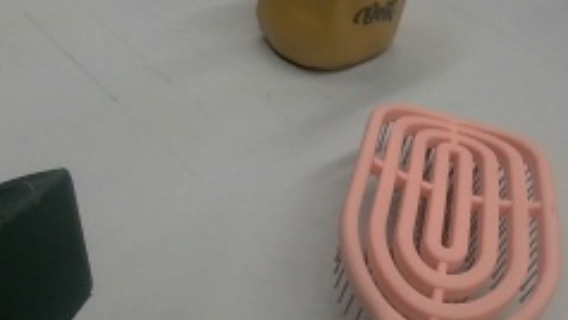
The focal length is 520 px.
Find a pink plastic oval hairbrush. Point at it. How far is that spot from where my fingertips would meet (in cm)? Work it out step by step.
Where the fingertips would meet: at (341, 198), depth ≈ 10.8 cm
Pink plastic oval hairbrush: at (449, 247), depth ≈ 17.0 cm
Forward = object depth - fingertip depth = 17.0 - 10.8 = 6.2 cm
Right of the fingertips ≈ 3.8 cm
Down from the fingertips ≈ 1.3 cm
Total distance = sqrt(forward^2 + right^2 + down^2) = sqrt(6.2^2 + 3.8^2 + 1.3^2) = 7.4 cm
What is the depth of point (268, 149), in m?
0.240
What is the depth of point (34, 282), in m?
0.071
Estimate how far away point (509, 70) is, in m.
0.316
